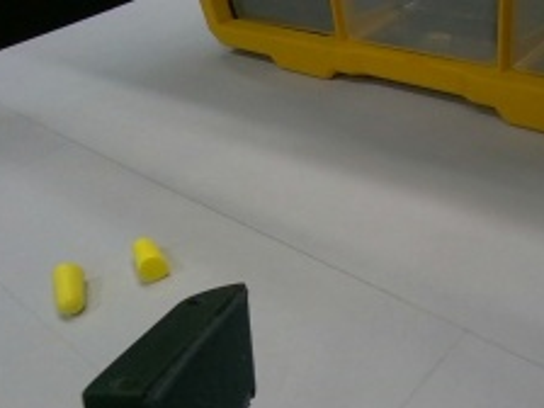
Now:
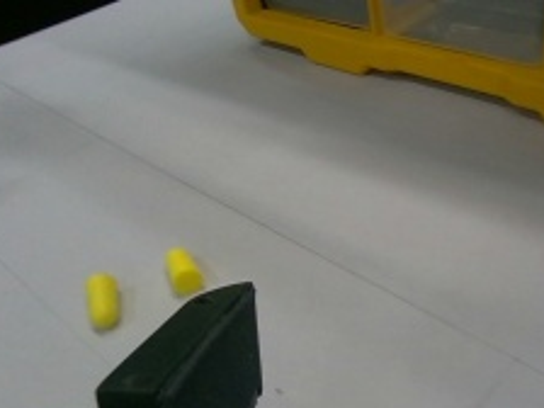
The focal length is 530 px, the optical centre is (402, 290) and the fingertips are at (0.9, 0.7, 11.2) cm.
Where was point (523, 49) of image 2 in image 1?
[479, 49]
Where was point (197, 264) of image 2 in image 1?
[164, 254]
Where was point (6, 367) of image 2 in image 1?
out of view
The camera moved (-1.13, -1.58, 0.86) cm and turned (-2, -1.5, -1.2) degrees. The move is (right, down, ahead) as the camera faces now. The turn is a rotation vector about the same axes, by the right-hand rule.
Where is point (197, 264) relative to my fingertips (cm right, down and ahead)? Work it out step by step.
In image 1: (164, 254)
Lens distortion: small
Corrected for the turn = (164, 254) rotated by (2, 1.5, 1.2) degrees = (181, 231)
Parallax in y = 231 - 264 = -33 px
Pixels from centre = 231 - 290 = -59 px
Depth = (focal length * move down - pixels from centre * move ahead) / parallax = (530 * (-1.58) - (-59) * 0.86) / (-33) = (-837.4 - (-50.74)) / (-33) = -786.66 / (-33) = 23.8 cm
Right of the camera = (x - centre x) * depth / focal length = (197 - 402) * 23.8 / 530 = -9.2 cm
Down from the camera = (y - centre y) * depth / focal length = (264 - 290) * 23.8 / 530 = -1.2 cm
Offset = (right, down, depth) - fingertips = (-9.2, -1.2, 23.8) - (0.9, 0.7, 11.2) = (-10.1, -1.9, 12.6) cm
Is that point where the fingertips would close? no
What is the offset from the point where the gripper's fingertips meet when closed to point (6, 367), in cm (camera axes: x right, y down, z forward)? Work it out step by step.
In image 1: out of view, so can't triangulate
Depth by eye ≈ 21.2 cm
Right of the camera ≈ -16.0 cm
Down from the camera ≈ 3.1 cm
Offset = (right, down, depth) - fingertips = (-16.0, 3.1, 21.2) - (0.9, 0.7, 11.2) = (-16.9, 2.4, 10.0) cm
Is that point where the fingertips would close? no
